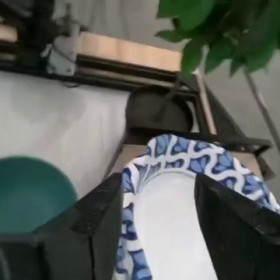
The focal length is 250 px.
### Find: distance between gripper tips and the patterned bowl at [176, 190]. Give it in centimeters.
roughly 16.6 centimeters

